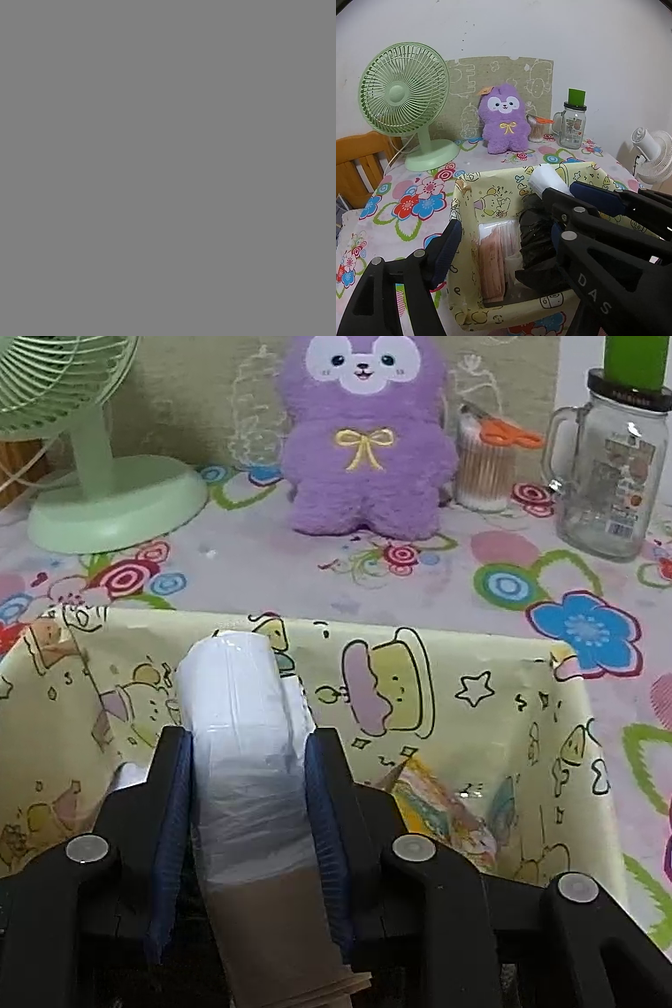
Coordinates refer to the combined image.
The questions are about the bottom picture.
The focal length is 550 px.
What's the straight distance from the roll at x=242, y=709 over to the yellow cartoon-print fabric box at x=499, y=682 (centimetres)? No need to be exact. Approximately 10 centimetres.
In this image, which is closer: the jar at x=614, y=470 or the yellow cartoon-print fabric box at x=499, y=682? The yellow cartoon-print fabric box.
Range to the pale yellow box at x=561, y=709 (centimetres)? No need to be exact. Approximately 16 centimetres.
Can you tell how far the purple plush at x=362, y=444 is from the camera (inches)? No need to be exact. Approximately 15 inches.
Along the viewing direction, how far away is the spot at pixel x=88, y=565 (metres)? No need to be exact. Approximately 0.39 metres.
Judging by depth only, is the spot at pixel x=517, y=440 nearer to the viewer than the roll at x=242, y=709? No.
